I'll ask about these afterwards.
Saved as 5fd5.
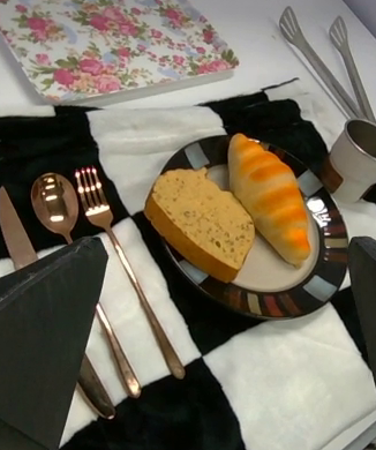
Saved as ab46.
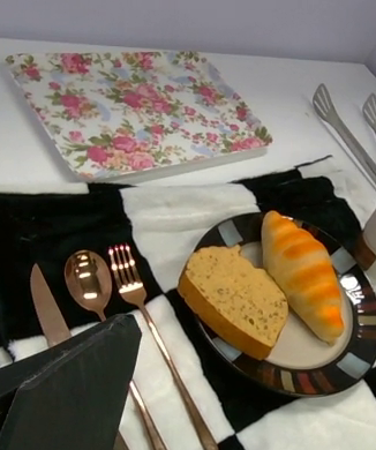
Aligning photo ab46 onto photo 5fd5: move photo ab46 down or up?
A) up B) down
A
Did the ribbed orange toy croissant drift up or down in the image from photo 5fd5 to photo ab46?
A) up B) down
B
